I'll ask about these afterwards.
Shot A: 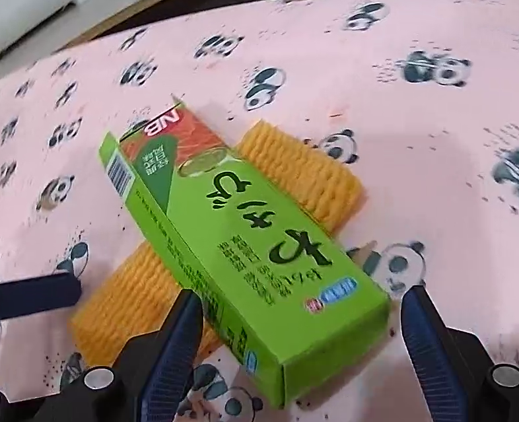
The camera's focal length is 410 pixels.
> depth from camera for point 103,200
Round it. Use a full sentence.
Point 103,200 sits 23cm from the camera.
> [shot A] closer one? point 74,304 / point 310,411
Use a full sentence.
Between point 74,304 and point 310,411, the one more in the foreground is point 310,411.
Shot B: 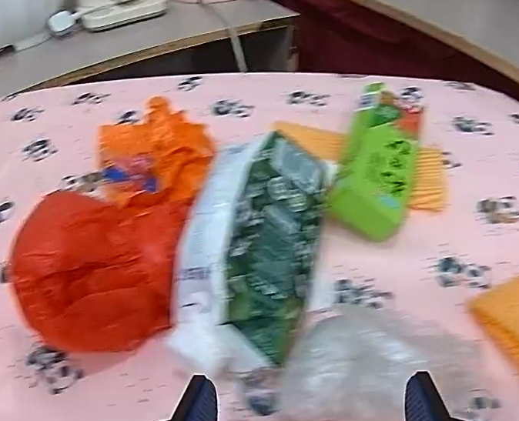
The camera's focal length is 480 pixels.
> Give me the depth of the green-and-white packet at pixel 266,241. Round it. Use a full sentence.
Along the camera's viewing axis, the green-and-white packet at pixel 266,241 is 23cm out.
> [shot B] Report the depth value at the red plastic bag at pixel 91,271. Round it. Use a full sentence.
The red plastic bag at pixel 91,271 sits 22cm from the camera.
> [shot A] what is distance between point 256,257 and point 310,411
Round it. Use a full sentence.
The distance from point 256,257 to point 310,411 is 6cm.
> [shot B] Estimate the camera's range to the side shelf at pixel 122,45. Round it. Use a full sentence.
The side shelf at pixel 122,45 lies at roughly 63cm from the camera.
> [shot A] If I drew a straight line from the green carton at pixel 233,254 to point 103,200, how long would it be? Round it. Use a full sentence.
The straight-line distance between the green carton at pixel 233,254 and point 103,200 is 13cm.
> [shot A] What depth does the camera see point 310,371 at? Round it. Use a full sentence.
The image puts point 310,371 at a depth of 11cm.
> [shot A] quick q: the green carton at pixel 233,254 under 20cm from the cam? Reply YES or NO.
YES
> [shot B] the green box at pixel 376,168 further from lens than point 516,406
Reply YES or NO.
YES
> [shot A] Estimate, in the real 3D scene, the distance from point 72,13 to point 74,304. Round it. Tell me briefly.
Straight-line distance, point 72,13 to point 74,304: 58cm.
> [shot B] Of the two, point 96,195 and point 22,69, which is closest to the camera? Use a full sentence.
Comparing how far point 96,195 and point 22,69 are from the camera, the nearer is point 96,195.
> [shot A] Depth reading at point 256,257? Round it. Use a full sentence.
From where the picture was taken, point 256,257 is about 13cm away.
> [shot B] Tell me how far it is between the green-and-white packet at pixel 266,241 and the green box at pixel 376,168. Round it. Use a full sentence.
Between the green-and-white packet at pixel 266,241 and the green box at pixel 376,168, the distance is 10cm.
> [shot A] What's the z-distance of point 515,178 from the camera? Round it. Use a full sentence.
The camera sees point 515,178 at a depth of 14cm.
